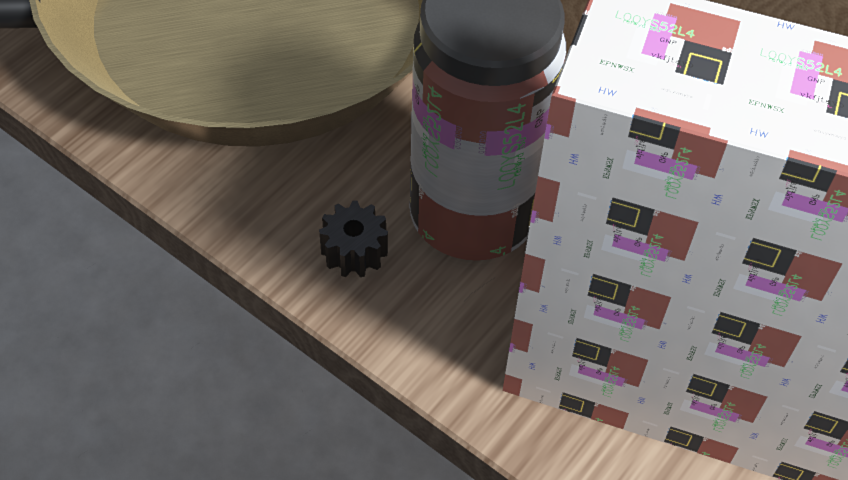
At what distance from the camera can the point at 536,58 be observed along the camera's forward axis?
499mm

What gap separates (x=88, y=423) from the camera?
156.3 cm

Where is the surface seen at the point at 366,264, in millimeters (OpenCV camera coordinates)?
(-29, 12, 609)

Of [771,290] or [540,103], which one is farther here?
[540,103]

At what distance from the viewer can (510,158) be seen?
0.544m

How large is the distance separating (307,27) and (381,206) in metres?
0.130

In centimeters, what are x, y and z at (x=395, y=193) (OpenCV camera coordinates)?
(-1.5, -2.4, 63.8)

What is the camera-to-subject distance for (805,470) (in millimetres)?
538

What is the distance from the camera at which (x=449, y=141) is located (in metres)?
0.537

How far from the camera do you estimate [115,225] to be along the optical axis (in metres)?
1.735

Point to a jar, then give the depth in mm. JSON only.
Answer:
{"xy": [481, 120], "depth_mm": 519}

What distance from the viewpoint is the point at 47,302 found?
5.451ft

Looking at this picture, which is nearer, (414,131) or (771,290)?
(771,290)

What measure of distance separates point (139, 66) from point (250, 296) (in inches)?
6.23

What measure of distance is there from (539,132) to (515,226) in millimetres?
67

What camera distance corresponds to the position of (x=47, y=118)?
26.02 inches

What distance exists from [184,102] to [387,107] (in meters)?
0.110

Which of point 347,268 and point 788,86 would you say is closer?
point 788,86
